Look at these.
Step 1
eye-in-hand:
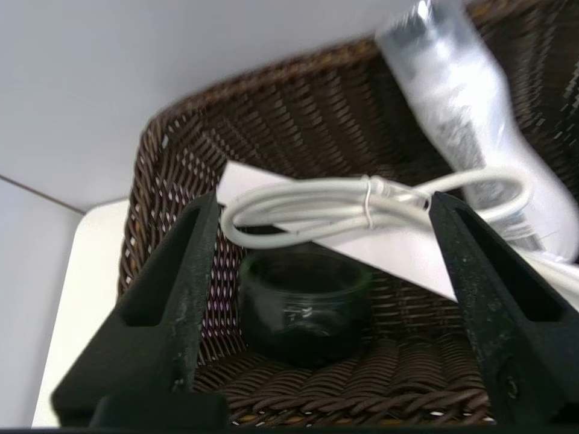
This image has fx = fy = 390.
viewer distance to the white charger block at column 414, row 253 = 7.6 in
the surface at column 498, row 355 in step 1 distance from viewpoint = 3.3 in
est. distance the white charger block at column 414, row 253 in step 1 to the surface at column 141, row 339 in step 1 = 5.8 in
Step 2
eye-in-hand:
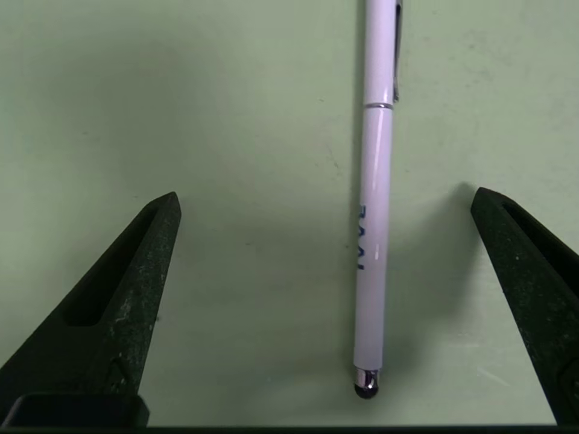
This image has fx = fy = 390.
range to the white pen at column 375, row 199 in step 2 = 4.7 in
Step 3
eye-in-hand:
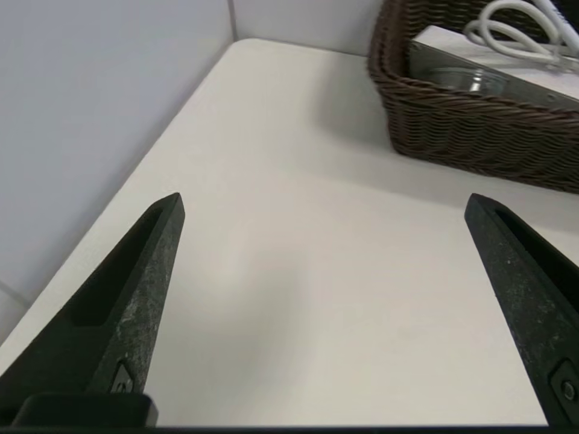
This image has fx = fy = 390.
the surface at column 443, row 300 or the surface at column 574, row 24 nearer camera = the surface at column 443, row 300
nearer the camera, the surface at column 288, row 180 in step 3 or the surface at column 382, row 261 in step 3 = the surface at column 382, row 261 in step 3
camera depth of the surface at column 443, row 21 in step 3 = 15.9 in
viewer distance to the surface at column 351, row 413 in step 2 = 5.1 in
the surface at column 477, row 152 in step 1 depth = 7.4 in
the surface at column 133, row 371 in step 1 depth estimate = 2.7 in
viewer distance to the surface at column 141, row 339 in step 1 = 3.0 in
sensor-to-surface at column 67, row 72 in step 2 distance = 5.0 in
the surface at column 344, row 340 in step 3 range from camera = 10.8 in
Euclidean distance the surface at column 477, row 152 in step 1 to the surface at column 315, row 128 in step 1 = 4.4 in
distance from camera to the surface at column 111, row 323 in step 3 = 2.9 in
